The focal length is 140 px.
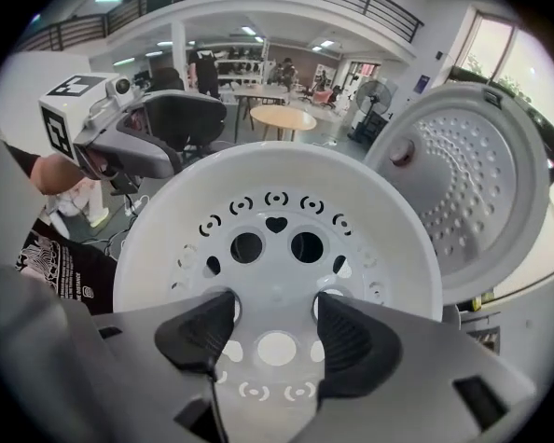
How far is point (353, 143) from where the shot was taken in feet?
12.88

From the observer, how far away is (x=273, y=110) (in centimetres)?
149.1

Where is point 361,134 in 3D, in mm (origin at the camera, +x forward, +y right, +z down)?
(4623, 3297, -3414)

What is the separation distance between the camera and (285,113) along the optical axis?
1.48m

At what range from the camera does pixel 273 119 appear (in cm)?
131.7

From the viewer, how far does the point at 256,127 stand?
3.36 meters

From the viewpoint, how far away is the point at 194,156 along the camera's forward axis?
1.92 m

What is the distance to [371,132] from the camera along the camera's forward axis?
4390 mm

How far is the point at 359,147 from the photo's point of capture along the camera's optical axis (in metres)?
3.79

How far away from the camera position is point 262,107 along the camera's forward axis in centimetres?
152.1
